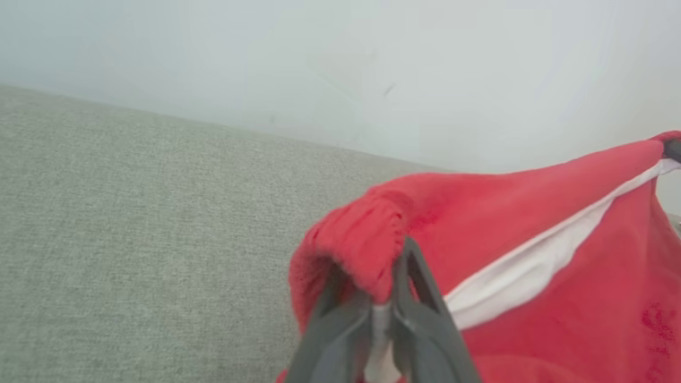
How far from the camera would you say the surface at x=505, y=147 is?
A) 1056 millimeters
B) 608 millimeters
B

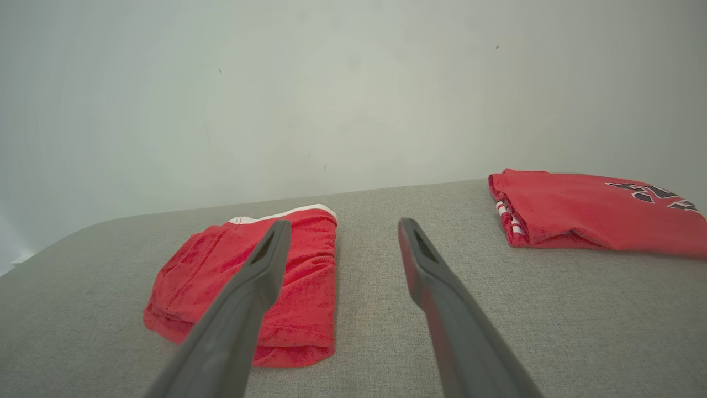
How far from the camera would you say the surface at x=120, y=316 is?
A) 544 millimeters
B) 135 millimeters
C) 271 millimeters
C

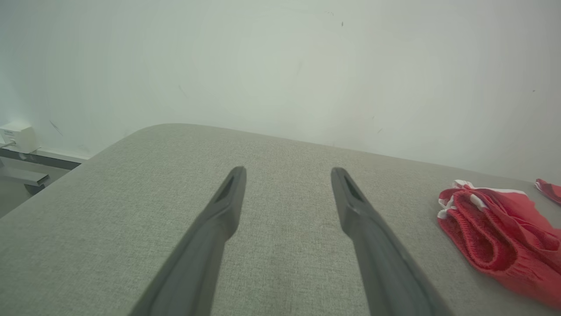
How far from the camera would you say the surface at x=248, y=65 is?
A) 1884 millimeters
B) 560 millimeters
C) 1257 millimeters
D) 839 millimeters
B

